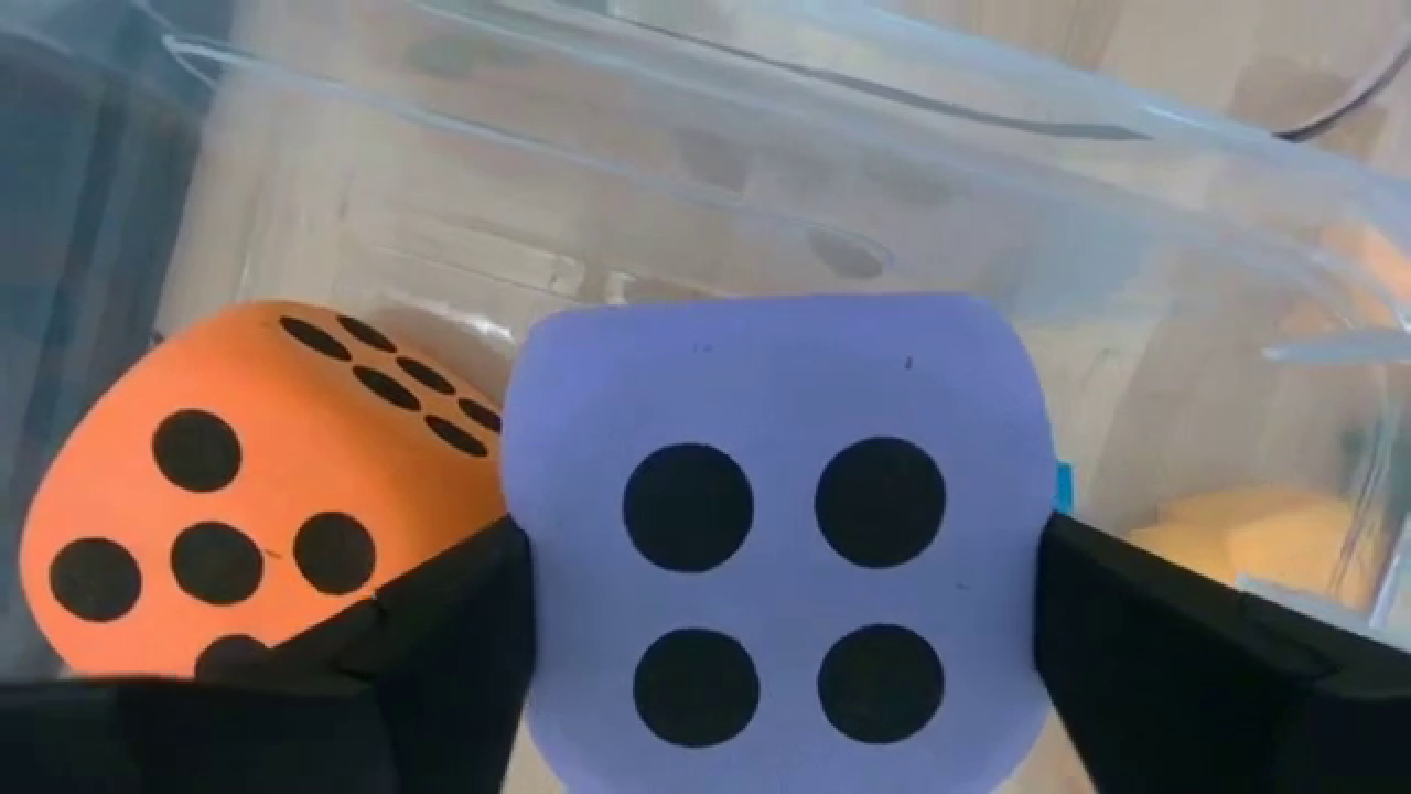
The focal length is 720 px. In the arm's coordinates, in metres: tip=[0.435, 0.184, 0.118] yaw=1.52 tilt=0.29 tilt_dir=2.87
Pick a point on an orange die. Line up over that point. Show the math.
Orange die: pixel (243, 519)
Spot straight below the gripper: (777, 528)
Gap right in the image ≈ -0.099 m
Gap up in the image ≈ -0.004 m
Image right, in the arm's axes = (cos(yaw), sin(yaw)) = (cos(1.52), sin(1.52)) = (0.051, 0.999)
Image up, in the arm's axes = (-sin(yaw), cos(yaw)) = (-0.999, 0.051)
Move = gap right × image right + gap up × image up = -0.099 × (0.051, 0.999) + (-0.004) × (-0.999, 0.051) = (-0.001, -0.099) m
Goal = tip + move = (0.435, 0.184) + (-0.001, -0.099) = (0.434, 0.085) m
Length of the move = √((-0.001)² + (-0.099)²) = 0.099 m
Lined up before moving (within 0.02 m)? 0.099 ≥ 0.02, so no
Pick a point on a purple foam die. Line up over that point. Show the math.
Purple foam die: pixel (770, 578)
Spot straight below the gripper: (777, 528)
Gap right in the image ≈ -0.003 m
Gap up in the image ≈ -0.003 m
Image right, in the arm's axes = (cos(yaw), sin(yaw)) = (cos(1.52), sin(1.52)) = (0.051, 0.999)
Image up, in the arm's axes = (-sin(yaw), cos(yaw)) = (-0.999, 0.051)
Move = gap right × image right + gap up × image up = -0.003 × (0.051, 0.999) + (-0.003) × (-0.999, 0.051) = (0.003, -0.003) m
Goal = tip + move = (0.435, 0.184) + (0.003, -0.003) = (0.438, 0.181) m
Length of the move = √(0.003² + (-0.003)²) = 0.004 m
Lined up before moving (within 0.02 m)? 0.004 < 0.02, so yes
